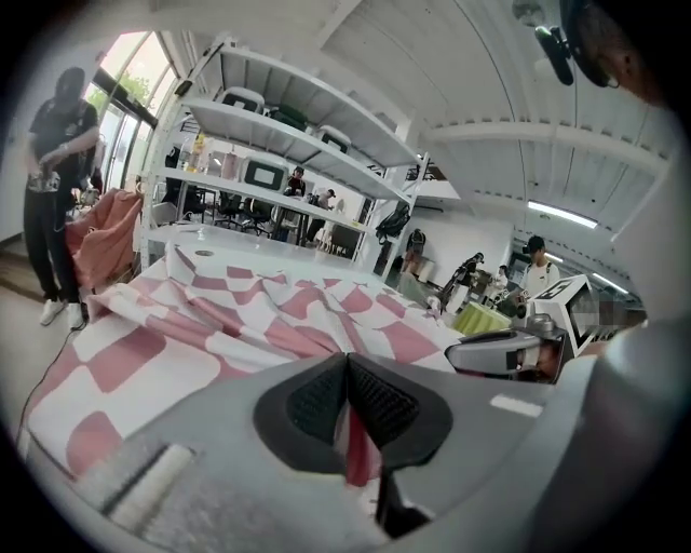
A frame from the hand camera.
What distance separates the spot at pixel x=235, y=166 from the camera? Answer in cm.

Maybe 104.2cm.

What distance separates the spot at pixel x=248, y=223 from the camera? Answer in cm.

Maybe 366.7cm.

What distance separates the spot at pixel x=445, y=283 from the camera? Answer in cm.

Maybe 445.5cm.

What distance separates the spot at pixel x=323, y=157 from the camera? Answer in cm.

Maybe 109.8cm.

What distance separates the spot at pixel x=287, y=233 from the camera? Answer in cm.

Maybe 326.1cm.

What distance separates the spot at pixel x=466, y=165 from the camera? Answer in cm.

Maybe 228.7cm.

